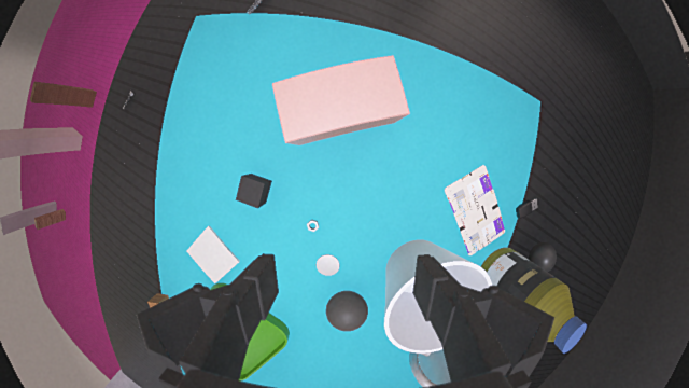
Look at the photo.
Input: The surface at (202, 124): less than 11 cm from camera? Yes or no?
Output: no
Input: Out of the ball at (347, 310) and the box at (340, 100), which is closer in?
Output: box
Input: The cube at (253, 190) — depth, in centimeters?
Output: 19.1
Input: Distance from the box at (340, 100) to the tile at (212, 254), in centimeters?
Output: 20.7
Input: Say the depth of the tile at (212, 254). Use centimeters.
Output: 22.3
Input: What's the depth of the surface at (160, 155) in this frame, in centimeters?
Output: 20.7
